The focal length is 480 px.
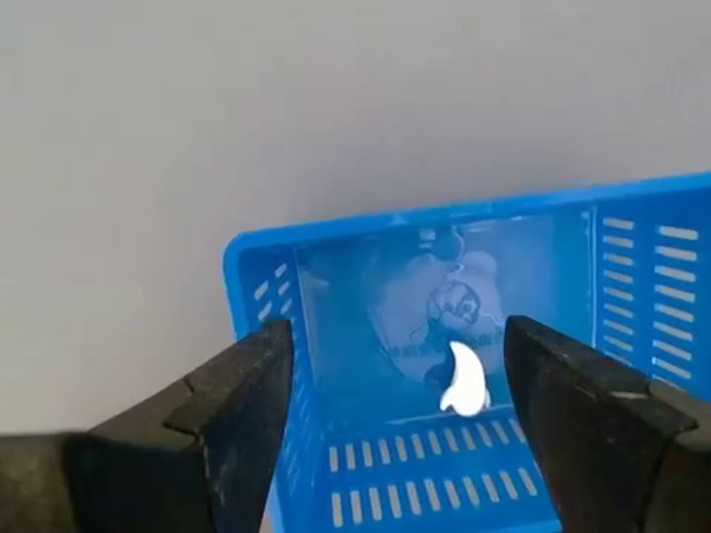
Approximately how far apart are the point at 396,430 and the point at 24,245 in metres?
0.165

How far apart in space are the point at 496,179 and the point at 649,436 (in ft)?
0.461

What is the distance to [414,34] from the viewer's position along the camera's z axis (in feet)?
0.575

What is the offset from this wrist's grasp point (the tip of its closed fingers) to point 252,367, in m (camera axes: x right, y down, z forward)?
(-0.026, -0.002, -0.031)

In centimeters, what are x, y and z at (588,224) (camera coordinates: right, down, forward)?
(9.5, -1.7, 19.6)

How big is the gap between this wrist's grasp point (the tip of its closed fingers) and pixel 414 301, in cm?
8.9

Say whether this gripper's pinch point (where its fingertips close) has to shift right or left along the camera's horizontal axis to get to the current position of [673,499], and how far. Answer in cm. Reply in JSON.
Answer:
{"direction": "right", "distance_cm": 3.0}

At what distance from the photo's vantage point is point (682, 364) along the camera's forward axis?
16.7 cm

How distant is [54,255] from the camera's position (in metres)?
0.181

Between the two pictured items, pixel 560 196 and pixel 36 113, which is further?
pixel 36 113

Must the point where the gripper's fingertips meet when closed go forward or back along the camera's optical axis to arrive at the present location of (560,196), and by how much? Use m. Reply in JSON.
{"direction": "forward", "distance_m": 0.024}

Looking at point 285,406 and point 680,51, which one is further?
point 680,51

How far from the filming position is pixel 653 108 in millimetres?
189

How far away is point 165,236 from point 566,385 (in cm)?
15.3

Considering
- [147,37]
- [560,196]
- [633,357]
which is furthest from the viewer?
[633,357]

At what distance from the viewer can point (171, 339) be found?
0.630 feet

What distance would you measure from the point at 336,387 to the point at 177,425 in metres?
0.146

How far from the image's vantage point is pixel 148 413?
64mm

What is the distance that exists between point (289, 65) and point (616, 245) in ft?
0.465

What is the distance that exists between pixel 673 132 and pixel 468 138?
0.273 ft

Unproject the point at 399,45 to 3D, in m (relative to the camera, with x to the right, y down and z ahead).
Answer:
(0.016, -0.081, 0.176)

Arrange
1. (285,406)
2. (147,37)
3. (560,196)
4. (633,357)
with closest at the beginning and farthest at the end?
1. (285,406)
2. (560,196)
3. (147,37)
4. (633,357)

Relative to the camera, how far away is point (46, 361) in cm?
19.0

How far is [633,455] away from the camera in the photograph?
2.56 inches

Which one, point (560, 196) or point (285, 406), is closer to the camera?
point (285, 406)

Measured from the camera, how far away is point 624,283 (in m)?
0.187

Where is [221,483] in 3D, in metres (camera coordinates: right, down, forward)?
(-0.018, 0.029, 0.064)
